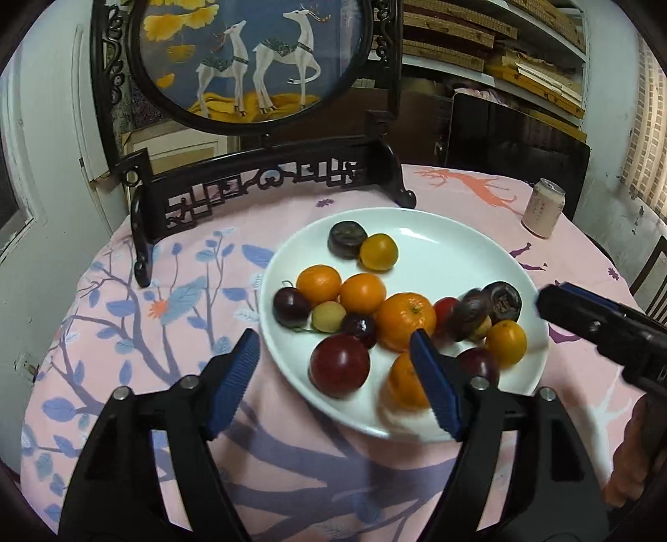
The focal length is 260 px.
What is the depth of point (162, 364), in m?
0.169
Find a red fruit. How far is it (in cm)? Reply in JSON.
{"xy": [478, 362], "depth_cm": 13.5}
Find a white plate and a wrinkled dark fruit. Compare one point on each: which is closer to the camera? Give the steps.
White plate: at (445, 258), depth ≈ 26.7 cm
Wrinkled dark fruit: at (292, 309), depth ≈ 17.9 cm
Comparison: 17.9 < 26.7
Closer: wrinkled dark fruit
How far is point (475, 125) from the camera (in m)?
0.829
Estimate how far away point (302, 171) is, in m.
0.344
